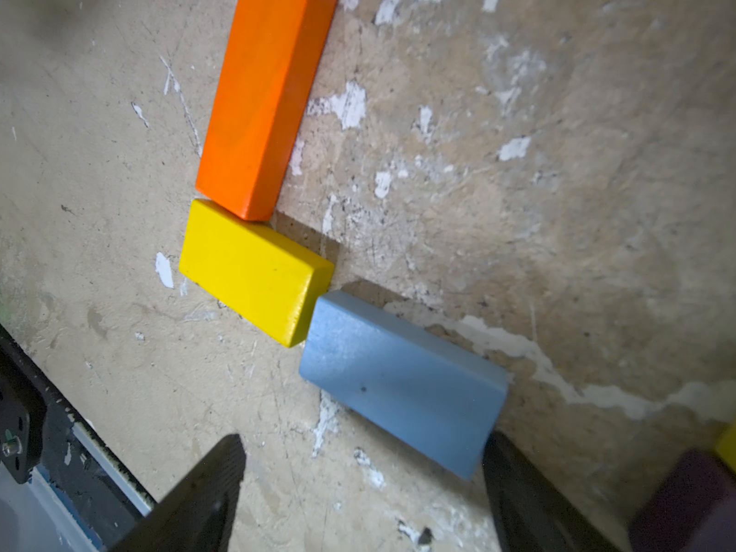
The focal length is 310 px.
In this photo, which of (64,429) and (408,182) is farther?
(64,429)

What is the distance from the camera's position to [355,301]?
0.105 m

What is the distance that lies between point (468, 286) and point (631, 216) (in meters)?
0.042

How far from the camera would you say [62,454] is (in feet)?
0.709

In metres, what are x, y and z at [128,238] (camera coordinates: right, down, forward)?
(-0.127, -0.019, 0.161)

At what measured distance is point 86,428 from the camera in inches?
7.99

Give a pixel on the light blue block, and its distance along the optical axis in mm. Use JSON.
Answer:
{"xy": [403, 382], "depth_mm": 92}

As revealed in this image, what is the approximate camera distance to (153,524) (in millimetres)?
62

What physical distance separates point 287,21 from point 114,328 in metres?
0.178

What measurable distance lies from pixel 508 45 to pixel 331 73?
0.055 metres

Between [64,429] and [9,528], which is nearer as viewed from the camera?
[64,429]

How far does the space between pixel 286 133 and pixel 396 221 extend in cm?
4.8

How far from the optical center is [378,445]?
4.53 inches

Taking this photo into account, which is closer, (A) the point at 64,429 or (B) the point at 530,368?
(B) the point at 530,368

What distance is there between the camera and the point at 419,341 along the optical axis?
93mm

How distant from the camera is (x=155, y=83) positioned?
5.54 inches

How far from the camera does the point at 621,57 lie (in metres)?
0.077

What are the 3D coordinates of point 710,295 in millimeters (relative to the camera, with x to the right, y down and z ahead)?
(80, 4, 75)
